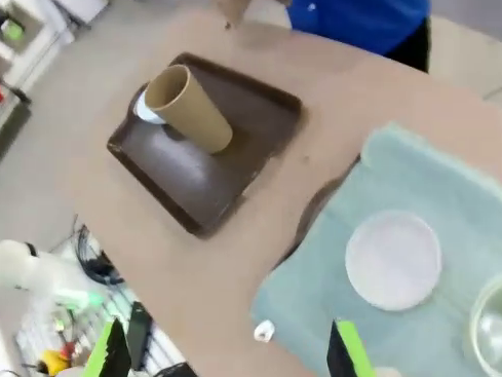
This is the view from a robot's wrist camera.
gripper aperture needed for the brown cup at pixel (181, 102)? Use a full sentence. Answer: The estimated width of the brown cup at pixel (181, 102) is 2.9 inches.
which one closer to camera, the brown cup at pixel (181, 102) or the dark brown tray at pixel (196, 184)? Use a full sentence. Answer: Between the brown cup at pixel (181, 102) and the dark brown tray at pixel (196, 184), the one more in the foreground is the brown cup.
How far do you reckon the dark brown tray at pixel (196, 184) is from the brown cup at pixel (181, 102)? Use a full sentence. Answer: The direct distance between the dark brown tray at pixel (196, 184) and the brown cup at pixel (181, 102) works out to 6.8 inches.
